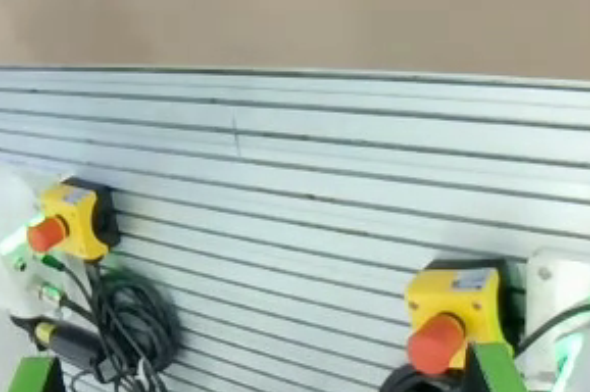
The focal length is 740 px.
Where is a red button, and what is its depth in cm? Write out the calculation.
Position in the image: (437, 344)
Opposite edges: (415, 366), (459, 322)
Size in pixels = √((459 − 415)² + (366 − 322)²) = 62 px
Physical size ≈ 4.8 cm
Distance = focal length × physical size ÷ size in pixels = 740 × 4.8 ÷ 62 = 57.3 cm
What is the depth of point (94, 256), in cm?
87.1
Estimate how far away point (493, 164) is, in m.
0.567
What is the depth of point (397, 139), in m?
0.613
